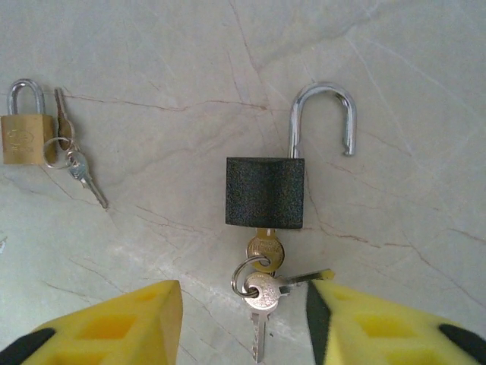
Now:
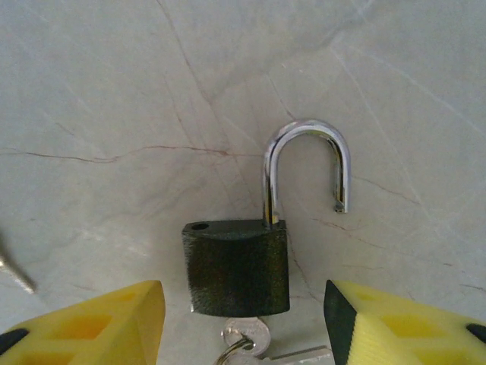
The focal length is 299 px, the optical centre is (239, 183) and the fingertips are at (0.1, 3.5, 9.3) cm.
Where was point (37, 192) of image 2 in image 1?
[125, 130]
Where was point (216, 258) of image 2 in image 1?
[249, 177]
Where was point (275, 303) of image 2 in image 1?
[291, 218]
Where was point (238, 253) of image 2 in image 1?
[266, 173]
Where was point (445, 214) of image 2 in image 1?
[432, 165]
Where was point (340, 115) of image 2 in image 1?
[351, 84]
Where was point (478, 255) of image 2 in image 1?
[462, 203]
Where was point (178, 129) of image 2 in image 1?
[233, 89]
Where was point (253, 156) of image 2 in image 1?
[284, 111]
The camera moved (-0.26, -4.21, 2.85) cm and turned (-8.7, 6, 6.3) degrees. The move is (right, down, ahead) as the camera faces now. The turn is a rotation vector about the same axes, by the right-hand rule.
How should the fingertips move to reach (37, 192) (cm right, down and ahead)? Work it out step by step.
In image 1: (125, 130)
Lens distortion: small
Without the rotation = (125, 130) rotated by (8.7, -6, -6.3) degrees = (74, 94)
Shift in y = 94 - 192 = -98 px
Pixels from centre = 94 - 183 = -89 px
Depth = (focal length * move down - pixels from centre * move ahead) / shift = (299 * (-4.21) - (-89) * 2.85) / (-98) = (-1258.79 - (-253.65)) / (-98) = -1005.14 / (-98) = 10.3 cm
Right of the camera = (x - centre x) * depth / focal length = (37 - 239) * 10.3 / 299 = -7.0 cm
Down from the camera = (y - centre y) * depth / focal length = (192 - 183) * 10.3 / 299 = 0.3 cm
Offset = (right, down, depth) - fingertips = (-7.0, 0.3, 10.3) - (0.1, 3.5, 9.3) = (-7.1, -3.2, 1.0) cm
Would closing now pinch that exact spot? no
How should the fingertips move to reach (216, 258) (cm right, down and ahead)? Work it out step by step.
In image 1: (249, 177)
Lens distortion: small
Without the rotation = (249, 177) rotated by (8.7, -6, -6.3) degrees = (214, 132)
Shift in y = 132 - 258 = -126 px
Pixels from centre = 132 - 183 = -51 px
Depth = (focal length * move down - pixels from centre * move ahead) / shift = (299 * (-4.21) - (-51) * 2.85) / (-126) = (-1258.79 - (-145.35)) / (-126) = -1113.44 / (-126) = 8.8 cm
Right of the camera = (x - centre x) * depth / focal length = (216 - 239) * 8.8 / 299 = -0.7 cm
Down from the camera = (y - centre y) * depth / focal length = (258 - 183) * 8.8 / 299 = 2.2 cm
Offset = (right, down, depth) - fingertips = (-0.7, 2.2, 8.8) - (0.1, 3.5, 9.3) = (-0.8, -1.3, -0.5) cm
Would closing now pinch that exact spot? maybe
